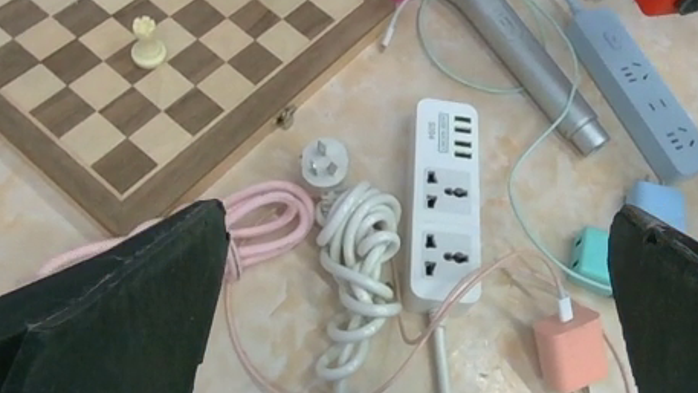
To reach the horizontal middle of the picture, the orange plug adapter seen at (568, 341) must slide left.
direction to move the orange plug adapter to reach the white power strip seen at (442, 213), left or right: left
The way the white power strip must go, vertically in the frame, to land at the orange plug adapter is down.
